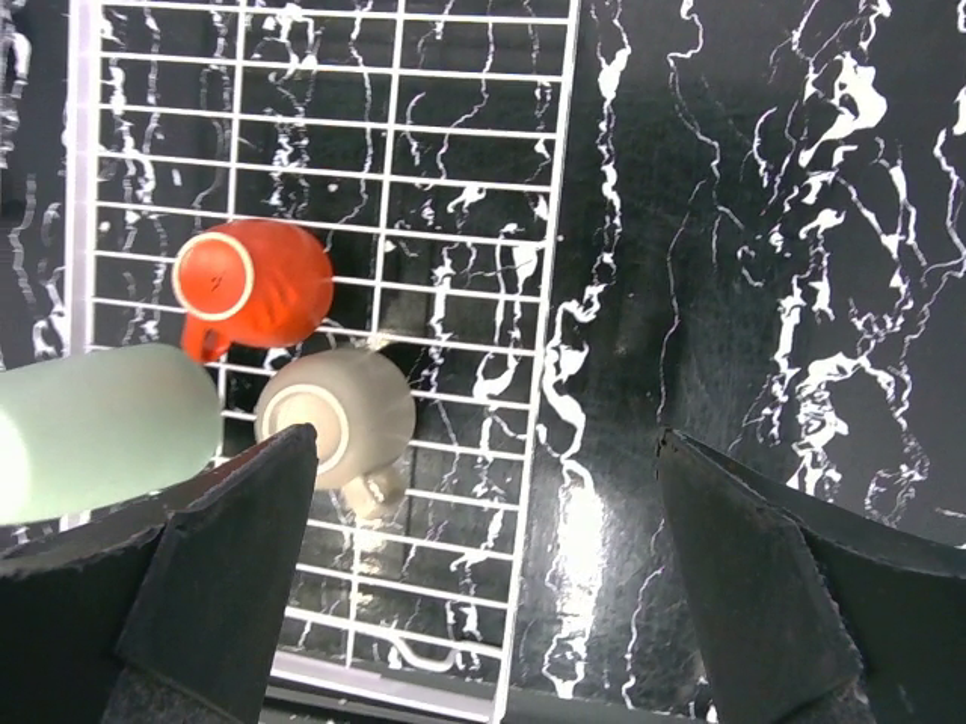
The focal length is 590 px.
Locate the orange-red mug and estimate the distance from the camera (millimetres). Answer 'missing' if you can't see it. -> (257, 287), 255 mm
